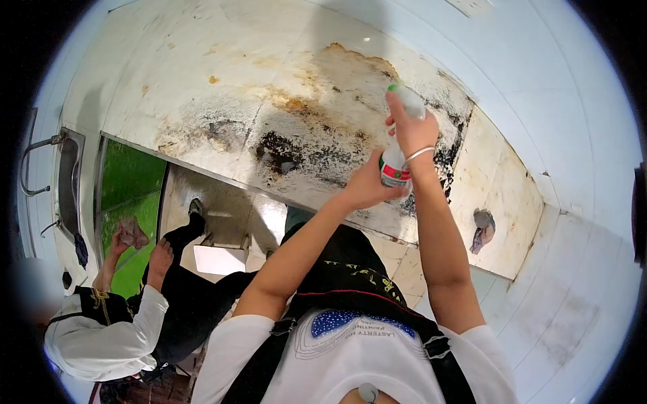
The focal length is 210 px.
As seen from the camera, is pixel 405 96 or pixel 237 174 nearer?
pixel 405 96

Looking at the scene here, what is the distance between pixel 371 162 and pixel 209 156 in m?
0.405

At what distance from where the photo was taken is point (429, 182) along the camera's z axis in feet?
0.906

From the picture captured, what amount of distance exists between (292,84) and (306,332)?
20.93 inches

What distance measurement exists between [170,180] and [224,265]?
72.7cm

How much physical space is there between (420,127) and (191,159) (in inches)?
20.95

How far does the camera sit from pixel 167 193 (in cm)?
110.8

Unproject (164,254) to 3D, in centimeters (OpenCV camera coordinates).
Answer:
(-52.6, 12.4, 48.8)

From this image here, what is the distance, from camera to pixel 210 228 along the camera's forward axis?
124.5cm

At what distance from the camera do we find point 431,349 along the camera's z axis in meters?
0.191

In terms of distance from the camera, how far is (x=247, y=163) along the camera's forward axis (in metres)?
0.486

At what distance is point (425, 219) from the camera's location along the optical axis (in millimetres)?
291

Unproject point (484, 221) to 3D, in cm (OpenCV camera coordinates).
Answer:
(60.5, 2.5, 66.2)

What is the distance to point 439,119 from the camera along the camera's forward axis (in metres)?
0.552

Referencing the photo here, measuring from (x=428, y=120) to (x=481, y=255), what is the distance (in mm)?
820

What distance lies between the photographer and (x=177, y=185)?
3.623ft

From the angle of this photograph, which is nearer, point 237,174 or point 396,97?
point 396,97

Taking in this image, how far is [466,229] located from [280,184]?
0.697m

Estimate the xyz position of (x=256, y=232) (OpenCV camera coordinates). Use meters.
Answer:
(-0.498, 0.119, 1.309)

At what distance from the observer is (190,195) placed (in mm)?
1122
